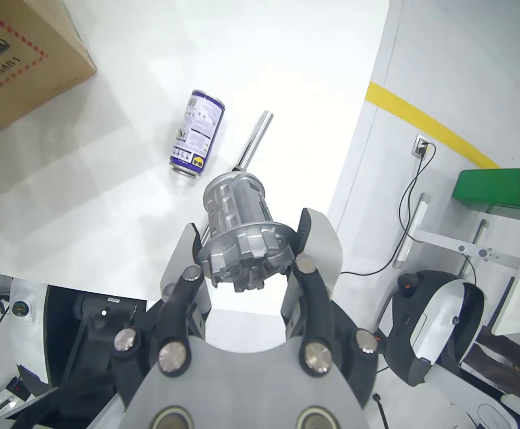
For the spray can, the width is 44 mm.
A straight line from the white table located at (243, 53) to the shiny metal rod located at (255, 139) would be 126 mm long.
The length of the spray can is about 101 mm.
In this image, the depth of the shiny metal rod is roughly 292 mm.
